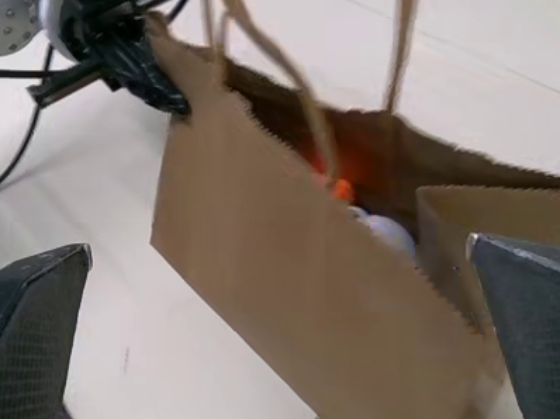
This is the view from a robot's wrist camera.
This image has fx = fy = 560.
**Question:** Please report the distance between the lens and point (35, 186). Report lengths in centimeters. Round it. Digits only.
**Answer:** 42

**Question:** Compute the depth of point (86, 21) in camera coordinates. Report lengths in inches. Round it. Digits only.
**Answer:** 11

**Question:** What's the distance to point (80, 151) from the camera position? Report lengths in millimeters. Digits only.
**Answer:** 431

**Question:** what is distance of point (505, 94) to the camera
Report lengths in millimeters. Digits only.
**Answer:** 398

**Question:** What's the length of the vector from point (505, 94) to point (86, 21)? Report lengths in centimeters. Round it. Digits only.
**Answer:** 28

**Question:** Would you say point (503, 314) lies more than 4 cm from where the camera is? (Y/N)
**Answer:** Y

